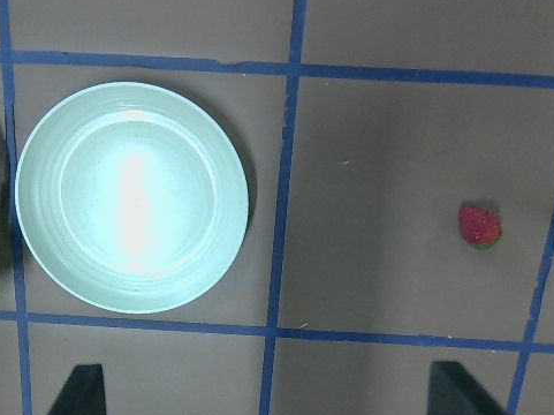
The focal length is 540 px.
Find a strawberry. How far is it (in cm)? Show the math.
Location: (479, 226)
Opposite edges: (473, 244), (485, 208)
Apparent size = √((485 − 473)² + (244 − 208)²) = 38 px
Real size ≈ 3.2 cm
Depth = focal length × real size ÷ apparent size = 540 × 3.2 ÷ 38 = 45.5 cm
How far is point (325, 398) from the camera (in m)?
0.530
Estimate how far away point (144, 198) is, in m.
0.472
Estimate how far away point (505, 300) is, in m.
0.494
